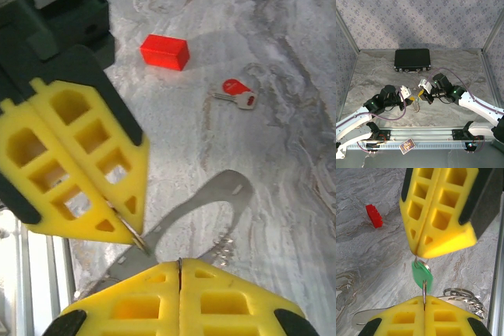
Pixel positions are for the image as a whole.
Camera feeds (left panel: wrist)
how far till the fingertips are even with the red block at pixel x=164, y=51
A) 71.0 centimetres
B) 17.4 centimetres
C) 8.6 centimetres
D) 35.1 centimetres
D) 35.1 centimetres
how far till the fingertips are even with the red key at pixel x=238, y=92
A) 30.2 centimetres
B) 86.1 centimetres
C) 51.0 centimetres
A) 30.2 centimetres
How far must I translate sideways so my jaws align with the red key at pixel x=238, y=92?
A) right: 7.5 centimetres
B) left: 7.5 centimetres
A) right: 7.5 centimetres
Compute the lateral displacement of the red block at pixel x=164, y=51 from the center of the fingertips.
left: 1.5 centimetres
